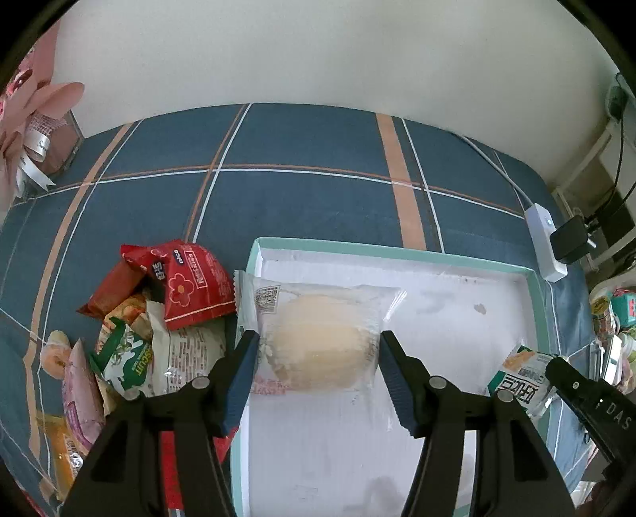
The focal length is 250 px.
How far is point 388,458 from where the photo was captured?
14.1 cm

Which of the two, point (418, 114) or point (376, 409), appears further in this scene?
point (418, 114)

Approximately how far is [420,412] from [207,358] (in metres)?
0.126

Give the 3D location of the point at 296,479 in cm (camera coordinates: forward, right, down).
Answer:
(13.0, -1.5, 15.0)

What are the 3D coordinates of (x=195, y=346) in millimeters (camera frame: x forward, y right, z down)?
(133, -75, 45)

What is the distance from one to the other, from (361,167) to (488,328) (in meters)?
0.218

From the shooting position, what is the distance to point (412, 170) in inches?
10.29

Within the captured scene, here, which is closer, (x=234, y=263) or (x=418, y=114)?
(x=234, y=263)

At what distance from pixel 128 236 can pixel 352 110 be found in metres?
0.341

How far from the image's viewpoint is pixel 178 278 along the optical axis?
5.22 inches

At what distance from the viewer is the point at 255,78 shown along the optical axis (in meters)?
0.258

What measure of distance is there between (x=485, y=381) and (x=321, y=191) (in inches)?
9.61

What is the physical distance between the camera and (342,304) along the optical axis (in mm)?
125

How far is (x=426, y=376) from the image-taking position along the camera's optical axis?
0.078m

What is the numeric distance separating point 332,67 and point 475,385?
41.2cm

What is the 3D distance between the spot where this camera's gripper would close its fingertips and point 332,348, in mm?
19

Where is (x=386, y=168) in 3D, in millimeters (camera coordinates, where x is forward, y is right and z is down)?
(256, 81, -121)

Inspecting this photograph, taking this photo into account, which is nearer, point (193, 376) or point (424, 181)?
point (193, 376)

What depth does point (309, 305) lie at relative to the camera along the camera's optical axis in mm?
125

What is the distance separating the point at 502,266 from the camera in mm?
190

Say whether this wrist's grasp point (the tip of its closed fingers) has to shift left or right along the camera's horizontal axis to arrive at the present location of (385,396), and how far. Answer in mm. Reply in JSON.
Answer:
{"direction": "right", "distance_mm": 52}

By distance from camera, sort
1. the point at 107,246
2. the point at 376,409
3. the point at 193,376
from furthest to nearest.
the point at 107,246, the point at 376,409, the point at 193,376

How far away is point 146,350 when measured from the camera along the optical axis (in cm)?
12.1

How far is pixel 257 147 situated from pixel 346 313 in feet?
0.746

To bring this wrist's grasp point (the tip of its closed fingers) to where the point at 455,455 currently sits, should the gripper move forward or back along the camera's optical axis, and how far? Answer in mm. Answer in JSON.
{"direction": "back", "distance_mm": 89}

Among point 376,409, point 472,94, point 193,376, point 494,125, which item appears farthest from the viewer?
point 494,125

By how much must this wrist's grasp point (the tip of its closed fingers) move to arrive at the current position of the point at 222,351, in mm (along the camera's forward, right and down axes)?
(20, -63, 18)
